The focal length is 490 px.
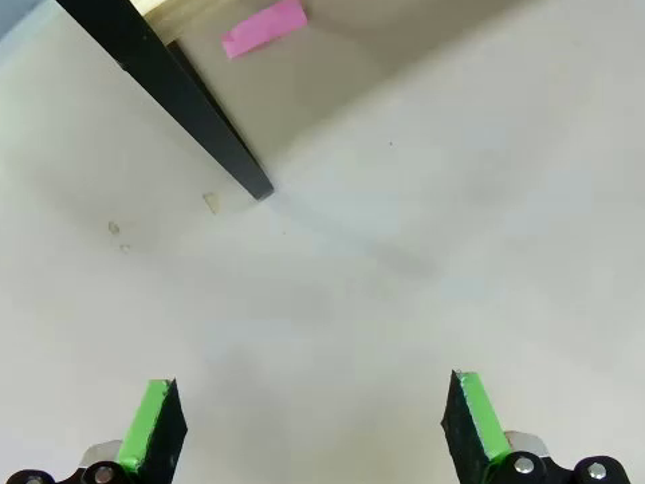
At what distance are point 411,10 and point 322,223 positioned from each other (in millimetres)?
136

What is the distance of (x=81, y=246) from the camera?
0.840 feet

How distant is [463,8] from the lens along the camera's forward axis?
0.256m

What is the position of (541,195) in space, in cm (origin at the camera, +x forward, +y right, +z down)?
(23.7, 11.5, -2.4)

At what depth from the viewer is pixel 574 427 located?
0.219m

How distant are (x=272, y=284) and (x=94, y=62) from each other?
0.607ft

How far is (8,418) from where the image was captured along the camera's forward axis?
24.6cm

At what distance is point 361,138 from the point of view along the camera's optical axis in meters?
0.250

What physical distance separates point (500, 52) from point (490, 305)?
140 millimetres

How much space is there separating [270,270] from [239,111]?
0.292 feet

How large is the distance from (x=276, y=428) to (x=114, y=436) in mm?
94

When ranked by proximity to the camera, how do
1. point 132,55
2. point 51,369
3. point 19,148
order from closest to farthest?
point 132,55
point 51,369
point 19,148

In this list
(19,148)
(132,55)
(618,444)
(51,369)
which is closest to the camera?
(132,55)

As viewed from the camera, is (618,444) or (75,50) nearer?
(618,444)

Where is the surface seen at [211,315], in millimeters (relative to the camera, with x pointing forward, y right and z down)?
(244, -57, 38)

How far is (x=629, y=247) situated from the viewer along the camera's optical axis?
22.9cm

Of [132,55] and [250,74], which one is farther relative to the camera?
[250,74]

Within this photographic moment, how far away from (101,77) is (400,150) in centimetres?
18.8

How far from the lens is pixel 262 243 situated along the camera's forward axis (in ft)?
0.809

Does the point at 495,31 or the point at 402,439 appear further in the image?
the point at 495,31

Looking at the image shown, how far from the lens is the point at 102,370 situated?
9.63 inches

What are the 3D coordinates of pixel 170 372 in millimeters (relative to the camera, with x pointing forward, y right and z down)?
(241, -79, 69)

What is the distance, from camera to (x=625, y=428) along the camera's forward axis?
21.5cm
